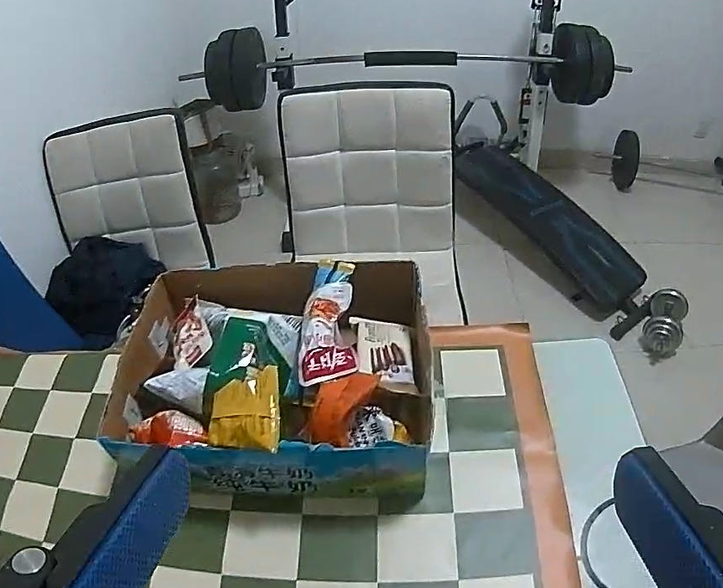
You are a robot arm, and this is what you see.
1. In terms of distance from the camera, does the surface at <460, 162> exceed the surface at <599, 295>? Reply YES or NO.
YES
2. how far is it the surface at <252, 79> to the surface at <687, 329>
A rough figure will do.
1.8 meters
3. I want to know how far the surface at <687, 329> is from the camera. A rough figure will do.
1.6 meters
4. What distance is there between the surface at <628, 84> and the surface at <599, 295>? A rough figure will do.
1.2 meters
